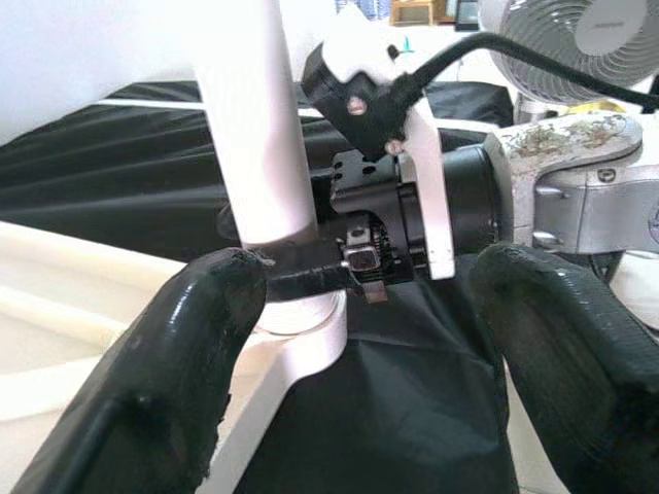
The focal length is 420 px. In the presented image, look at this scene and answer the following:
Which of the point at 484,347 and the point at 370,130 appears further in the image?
the point at 484,347

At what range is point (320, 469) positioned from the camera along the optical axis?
0.675ft

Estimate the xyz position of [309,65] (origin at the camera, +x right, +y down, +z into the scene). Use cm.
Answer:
(-0.8, -6.4, 14.8)

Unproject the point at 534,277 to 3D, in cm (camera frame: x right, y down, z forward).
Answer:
(3.7, 0.6, 7.7)

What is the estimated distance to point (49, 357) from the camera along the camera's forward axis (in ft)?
0.770

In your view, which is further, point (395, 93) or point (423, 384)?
point (423, 384)

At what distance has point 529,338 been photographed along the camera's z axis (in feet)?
0.252

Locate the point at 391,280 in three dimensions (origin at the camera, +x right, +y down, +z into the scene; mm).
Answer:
(25, 14, 178)

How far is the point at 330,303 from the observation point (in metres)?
0.221

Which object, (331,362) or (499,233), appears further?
(331,362)

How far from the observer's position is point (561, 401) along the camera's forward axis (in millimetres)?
68

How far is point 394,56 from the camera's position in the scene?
135 mm

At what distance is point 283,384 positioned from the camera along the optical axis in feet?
0.739

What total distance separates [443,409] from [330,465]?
2.67 inches

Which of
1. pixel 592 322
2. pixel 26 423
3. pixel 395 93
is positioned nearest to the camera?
pixel 592 322

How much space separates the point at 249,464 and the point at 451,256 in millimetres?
145

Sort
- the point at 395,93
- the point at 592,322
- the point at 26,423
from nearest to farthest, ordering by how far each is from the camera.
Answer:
the point at 592,322 → the point at 395,93 → the point at 26,423

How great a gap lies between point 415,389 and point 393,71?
0.174 m

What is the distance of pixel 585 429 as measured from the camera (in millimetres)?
63

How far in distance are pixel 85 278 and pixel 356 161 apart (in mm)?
208

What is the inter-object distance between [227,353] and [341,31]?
10.7cm

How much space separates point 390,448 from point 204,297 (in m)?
0.176

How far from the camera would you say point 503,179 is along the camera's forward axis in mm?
159
